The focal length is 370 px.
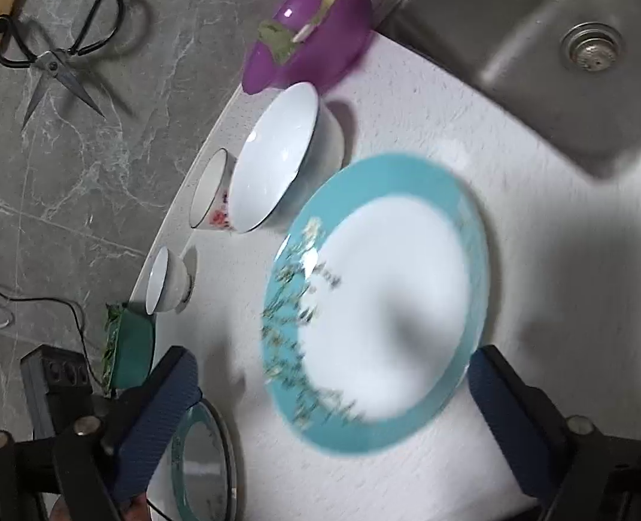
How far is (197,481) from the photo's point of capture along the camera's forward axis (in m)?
0.423

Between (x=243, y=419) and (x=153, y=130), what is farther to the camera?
(x=153, y=130)

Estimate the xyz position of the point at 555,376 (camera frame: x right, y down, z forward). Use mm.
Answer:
(126, 64, 160)

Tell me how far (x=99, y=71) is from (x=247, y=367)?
480 millimetres

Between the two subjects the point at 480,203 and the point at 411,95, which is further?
the point at 411,95

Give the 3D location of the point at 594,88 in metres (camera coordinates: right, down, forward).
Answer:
(0.363, -0.225, 0.344)

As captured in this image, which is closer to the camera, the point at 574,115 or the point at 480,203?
the point at 480,203

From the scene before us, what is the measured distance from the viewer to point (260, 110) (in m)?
0.548

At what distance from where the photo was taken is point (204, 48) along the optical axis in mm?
464

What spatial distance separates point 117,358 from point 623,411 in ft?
2.589

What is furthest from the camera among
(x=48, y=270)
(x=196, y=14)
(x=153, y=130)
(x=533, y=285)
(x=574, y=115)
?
(x=48, y=270)

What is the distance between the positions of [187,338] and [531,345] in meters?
0.523

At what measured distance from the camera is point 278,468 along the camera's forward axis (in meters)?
0.313

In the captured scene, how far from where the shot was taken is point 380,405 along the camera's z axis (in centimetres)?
24.5

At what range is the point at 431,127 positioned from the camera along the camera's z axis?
0.891ft

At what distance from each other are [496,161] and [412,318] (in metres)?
0.122

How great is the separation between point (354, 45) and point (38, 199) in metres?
0.614

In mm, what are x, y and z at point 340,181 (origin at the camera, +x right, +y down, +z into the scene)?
(17, -67, 306)

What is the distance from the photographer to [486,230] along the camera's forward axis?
0.214 metres

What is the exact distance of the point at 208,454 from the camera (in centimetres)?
41.5

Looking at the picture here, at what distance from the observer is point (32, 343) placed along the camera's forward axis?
79.2 cm

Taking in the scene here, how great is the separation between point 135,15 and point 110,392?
741 mm

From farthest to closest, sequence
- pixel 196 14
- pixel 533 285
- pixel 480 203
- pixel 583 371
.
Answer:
pixel 196 14
pixel 480 203
pixel 533 285
pixel 583 371
